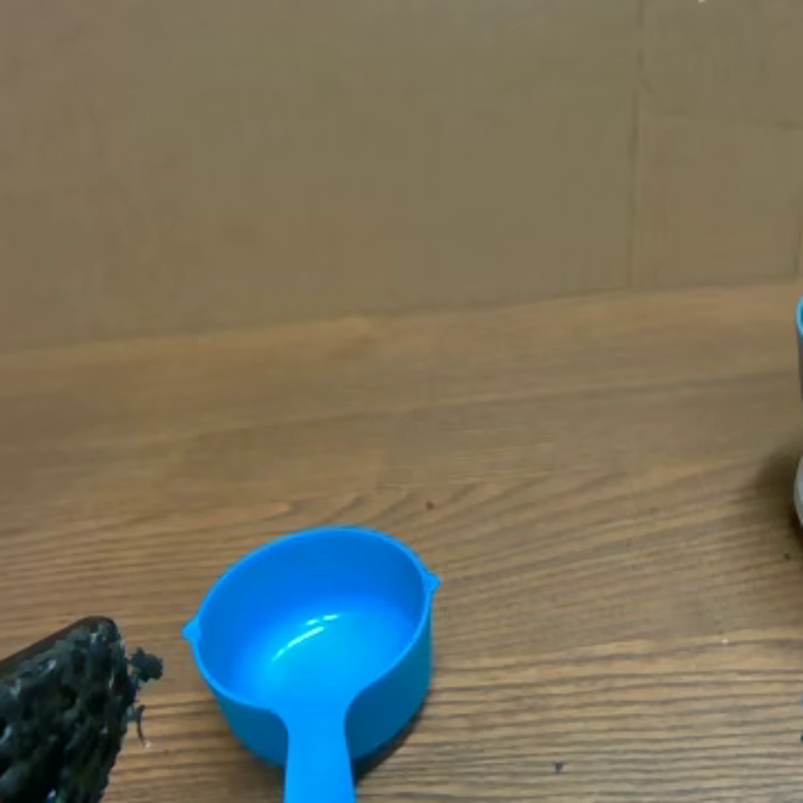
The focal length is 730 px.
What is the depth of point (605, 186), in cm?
58.1
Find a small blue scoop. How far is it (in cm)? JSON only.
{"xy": [308, 632], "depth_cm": 30.5}
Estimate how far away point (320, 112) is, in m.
0.538
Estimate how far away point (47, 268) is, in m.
0.580
